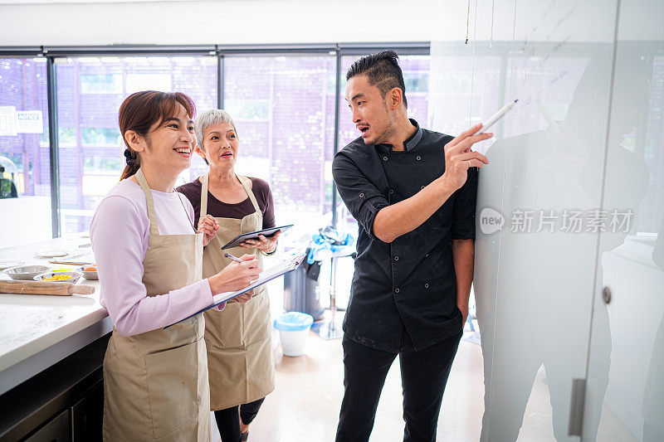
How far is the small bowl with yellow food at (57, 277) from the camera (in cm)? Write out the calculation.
Edge pixels: (34, 276), (79, 279)
Real span ~ 17.7 cm
Apparent span = sqrt((79 - 34)**2 + (279 - 276)**2) = 45 px
Focal length ~ 410 px
Depth = focal length * real span / apparent span = 410 * 17.7 / 45 = 161.3 cm
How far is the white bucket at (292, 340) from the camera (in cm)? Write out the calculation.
Edge pixels: (278, 332), (309, 332)
Real span ~ 24.1 cm
Apparent span = 309 - 278 = 31 px
Depth = focal length * real span / apparent span = 410 * 24.1 / 31 = 318.7 cm
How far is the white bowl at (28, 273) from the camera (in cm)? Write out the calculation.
Edge pixels: (2, 271), (46, 271)
Real span ~ 17.5 cm
Apparent span = 46 - 2 = 44 px
Depth = focal length * real span / apparent span = 410 * 17.5 / 44 = 163.1 cm
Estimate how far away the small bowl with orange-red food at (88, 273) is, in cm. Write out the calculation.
Edge pixels: (81, 272), (97, 272)
Real span ~ 6.8 cm
Apparent span = 97 - 81 = 16 px
Depth = focal length * real span / apparent span = 410 * 6.8 / 16 = 174.2 cm
